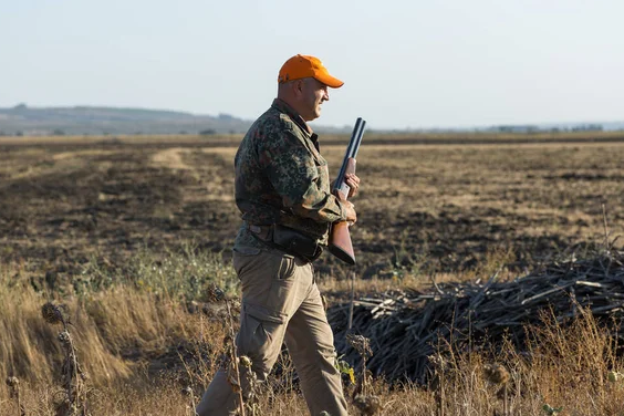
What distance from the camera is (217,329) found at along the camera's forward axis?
12.9 m

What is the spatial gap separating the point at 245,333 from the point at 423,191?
45.1 meters

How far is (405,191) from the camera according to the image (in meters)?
53.0

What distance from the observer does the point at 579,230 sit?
31761 millimetres

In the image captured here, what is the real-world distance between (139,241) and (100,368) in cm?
1937

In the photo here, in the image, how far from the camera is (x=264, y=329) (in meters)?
7.94

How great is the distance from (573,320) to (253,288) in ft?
14.0

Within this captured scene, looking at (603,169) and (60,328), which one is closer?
(60,328)

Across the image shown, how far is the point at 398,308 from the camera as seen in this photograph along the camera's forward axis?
43.7 feet

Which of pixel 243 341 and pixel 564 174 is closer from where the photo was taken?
pixel 243 341

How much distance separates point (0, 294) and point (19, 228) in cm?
2213

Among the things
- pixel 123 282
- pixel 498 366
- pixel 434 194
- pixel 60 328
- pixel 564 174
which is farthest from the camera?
pixel 564 174

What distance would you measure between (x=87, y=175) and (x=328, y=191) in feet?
222

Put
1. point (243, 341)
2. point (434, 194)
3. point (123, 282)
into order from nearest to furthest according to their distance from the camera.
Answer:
point (243, 341) < point (123, 282) < point (434, 194)

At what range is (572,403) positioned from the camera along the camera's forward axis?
911 centimetres

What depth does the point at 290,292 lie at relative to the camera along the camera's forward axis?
8044mm

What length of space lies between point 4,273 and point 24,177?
183 ft

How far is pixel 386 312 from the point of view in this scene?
43.8 ft

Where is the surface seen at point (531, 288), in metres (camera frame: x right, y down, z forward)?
(1.65, 0.60, 12.54)

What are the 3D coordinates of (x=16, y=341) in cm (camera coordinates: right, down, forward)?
(-241, 109, 1363)

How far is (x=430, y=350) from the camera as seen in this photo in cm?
1218

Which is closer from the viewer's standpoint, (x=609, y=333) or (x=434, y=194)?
(x=609, y=333)

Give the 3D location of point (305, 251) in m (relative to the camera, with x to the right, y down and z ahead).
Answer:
(-0.03, 0.21, 8.13)
